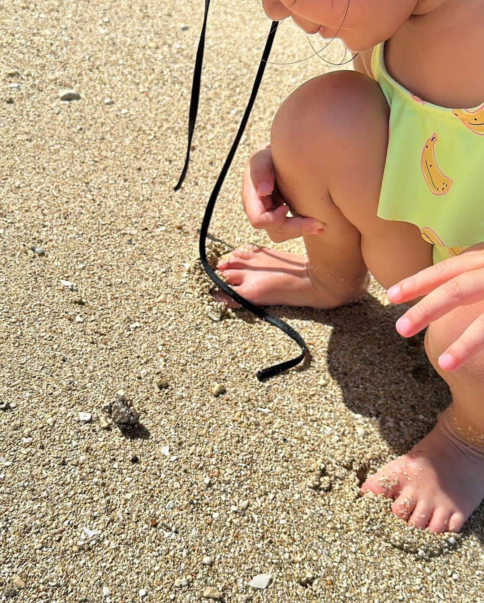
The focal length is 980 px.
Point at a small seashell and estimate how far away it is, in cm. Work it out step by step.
Pixel: (123, 412)
Edges: (111, 403), (137, 424)
Apparent size = √((137 - 111)² + (424 - 403)²) = 33 px
Actual size ≈ 2.6 cm
Distance = focal length × actual size / apparent size = 980 × 2.6 / 33 = 77.2 cm
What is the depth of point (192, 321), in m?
0.877
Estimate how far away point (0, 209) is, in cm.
93.1
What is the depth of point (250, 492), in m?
0.765
